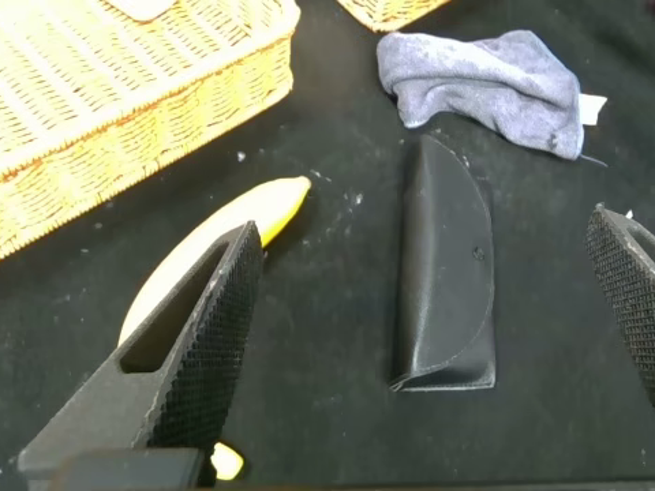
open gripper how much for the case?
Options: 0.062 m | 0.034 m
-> 0.062 m
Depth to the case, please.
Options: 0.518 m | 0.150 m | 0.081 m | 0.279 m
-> 0.279 m
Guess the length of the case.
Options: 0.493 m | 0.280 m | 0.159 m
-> 0.159 m
